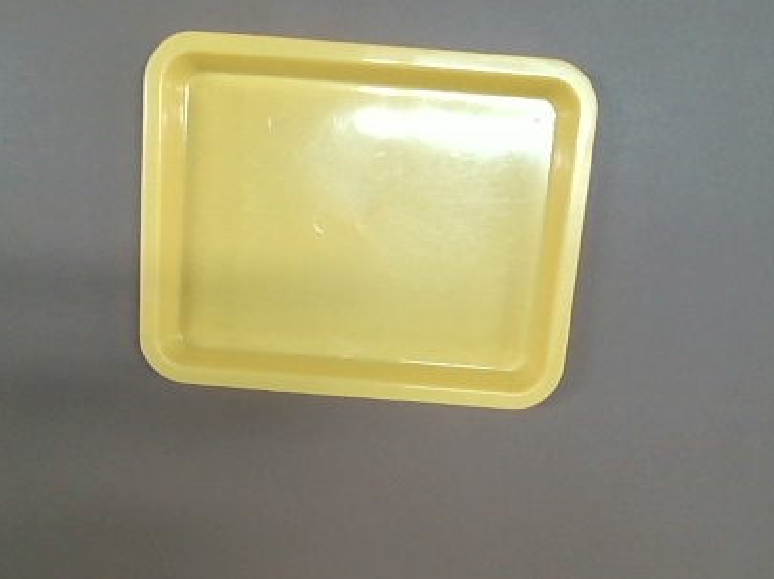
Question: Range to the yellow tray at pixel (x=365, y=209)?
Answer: About 58.2 centimeters

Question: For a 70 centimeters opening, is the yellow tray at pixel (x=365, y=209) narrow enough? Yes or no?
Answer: Yes

